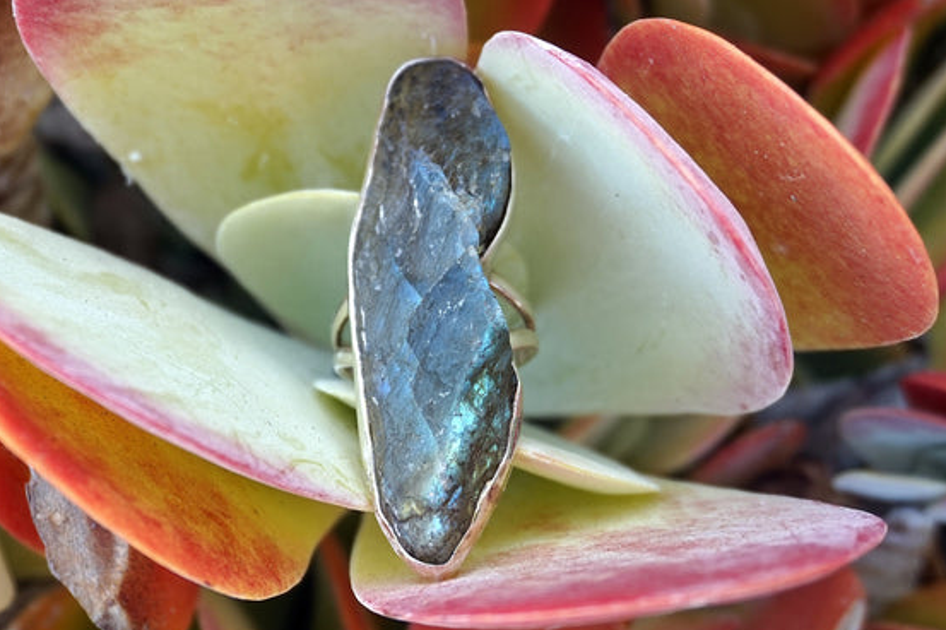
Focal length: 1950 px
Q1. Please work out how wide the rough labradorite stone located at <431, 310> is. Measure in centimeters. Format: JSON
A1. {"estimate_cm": 1.5}

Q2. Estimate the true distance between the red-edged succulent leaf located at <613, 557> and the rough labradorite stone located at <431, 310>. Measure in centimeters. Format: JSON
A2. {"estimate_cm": 3.0}

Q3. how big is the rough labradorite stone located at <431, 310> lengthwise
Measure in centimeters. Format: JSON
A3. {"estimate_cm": 4.9}

